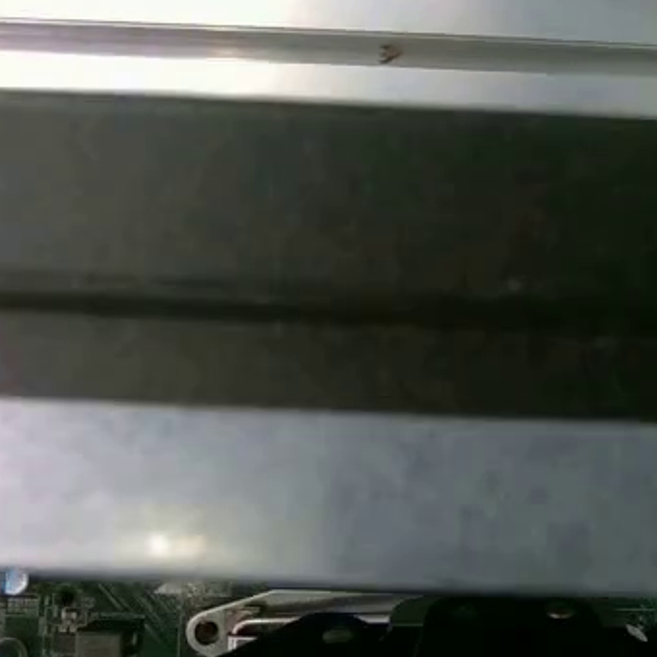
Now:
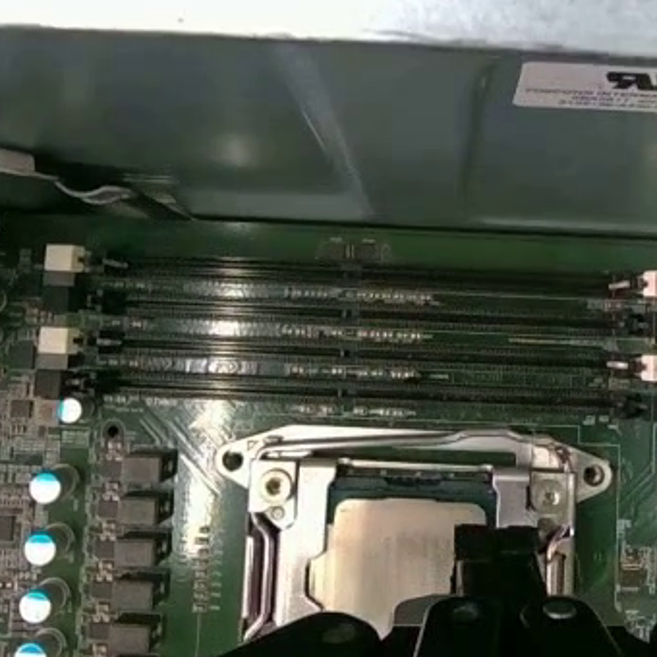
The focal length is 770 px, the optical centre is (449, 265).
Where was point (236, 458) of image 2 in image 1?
[211, 629]
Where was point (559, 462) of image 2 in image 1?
hidden
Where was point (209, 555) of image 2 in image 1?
out of view
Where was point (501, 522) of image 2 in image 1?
out of view
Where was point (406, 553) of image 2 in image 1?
out of view
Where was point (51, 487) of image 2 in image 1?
out of view
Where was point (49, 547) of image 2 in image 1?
out of view
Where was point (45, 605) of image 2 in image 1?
out of view
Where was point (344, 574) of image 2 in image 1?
out of view
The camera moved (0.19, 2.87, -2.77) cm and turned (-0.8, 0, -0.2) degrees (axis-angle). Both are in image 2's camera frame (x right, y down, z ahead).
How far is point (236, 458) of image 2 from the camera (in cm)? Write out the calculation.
Match in image 1: (211, 629)
Lens distortion: small
Corrected for the turn = (211, 629) rotated by (0.8, 0, 0.2) degrees = (211, 615)
Parallax in y = 615 - 458 = 157 px
Pixels from centre = 615 - 265 = 350 px
Depth = (focal length * move down - pixels from centre * move ahead) / parallax = (770 * 2.87 - 350 * (-2.77)) / 157 = (2209.9 - (-969.5)) / 157 = 3179.4 / 157 = 20.3 cm
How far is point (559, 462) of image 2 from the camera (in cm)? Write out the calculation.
Match in image 1: hidden, so can't triangulate
Estimated depth ~ 19.7 cm
